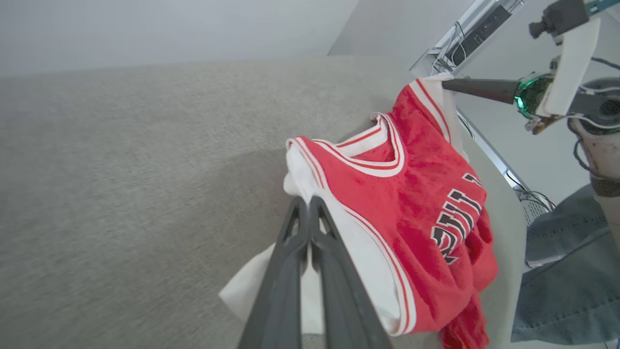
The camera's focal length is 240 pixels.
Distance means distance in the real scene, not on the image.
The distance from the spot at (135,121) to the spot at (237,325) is 7.0 inches.
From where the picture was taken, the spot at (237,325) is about 6.0 inches away.
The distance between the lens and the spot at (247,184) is 8.1 inches.
